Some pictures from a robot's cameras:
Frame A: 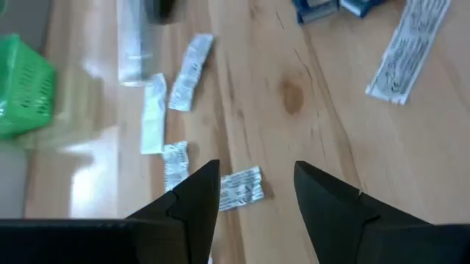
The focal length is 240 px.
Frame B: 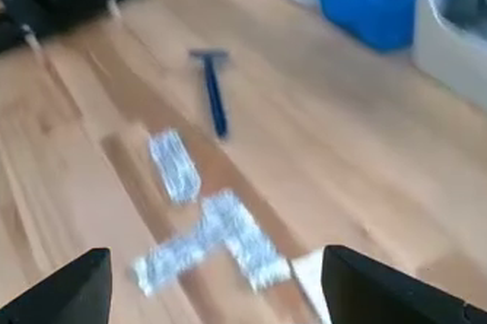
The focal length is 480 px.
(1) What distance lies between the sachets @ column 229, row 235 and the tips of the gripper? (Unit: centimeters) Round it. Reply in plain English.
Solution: Distance from the fingertips to the sachets @ column 229, row 235: 24 centimetres.
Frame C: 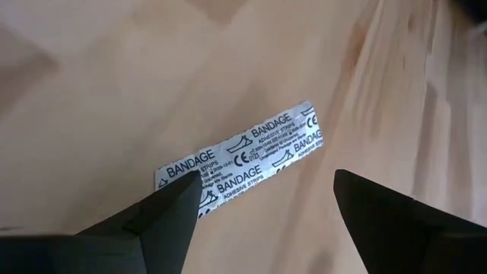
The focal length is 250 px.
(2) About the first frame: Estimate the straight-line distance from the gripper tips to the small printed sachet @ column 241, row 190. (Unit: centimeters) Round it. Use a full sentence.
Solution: Distance from the claw tips to the small printed sachet @ column 241, row 190 is estimated at 10 centimetres.
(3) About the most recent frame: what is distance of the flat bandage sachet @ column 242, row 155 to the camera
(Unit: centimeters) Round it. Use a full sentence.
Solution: The z-distance from the camera to the flat bandage sachet @ column 242, row 155 is 12 centimetres.
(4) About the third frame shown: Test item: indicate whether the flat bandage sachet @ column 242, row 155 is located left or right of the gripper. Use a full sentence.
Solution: The flat bandage sachet @ column 242, row 155 lies to the gripper's left.
